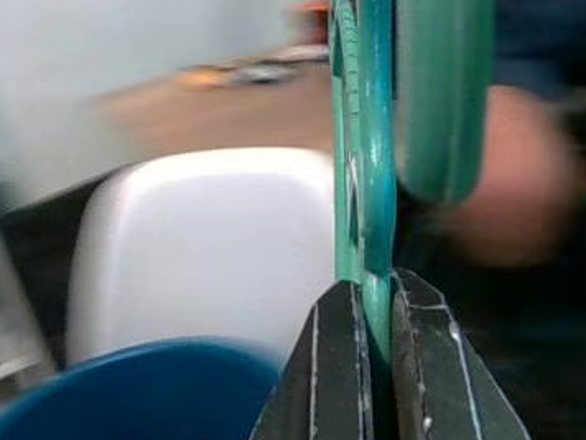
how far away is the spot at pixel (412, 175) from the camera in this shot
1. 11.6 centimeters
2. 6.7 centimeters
2. 6.7 centimeters
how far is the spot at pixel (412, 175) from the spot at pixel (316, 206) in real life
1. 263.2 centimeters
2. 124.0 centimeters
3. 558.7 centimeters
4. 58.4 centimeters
4. 58.4 centimeters
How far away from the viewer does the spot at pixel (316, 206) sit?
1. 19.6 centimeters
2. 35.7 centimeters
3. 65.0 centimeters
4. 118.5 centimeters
3. 65.0 centimeters
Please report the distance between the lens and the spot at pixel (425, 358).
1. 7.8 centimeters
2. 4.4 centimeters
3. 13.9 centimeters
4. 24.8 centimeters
1. 7.8 centimeters
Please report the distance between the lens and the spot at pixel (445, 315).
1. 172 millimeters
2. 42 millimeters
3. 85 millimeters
3. 85 millimeters
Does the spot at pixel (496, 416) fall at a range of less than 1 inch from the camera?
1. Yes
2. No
2. No
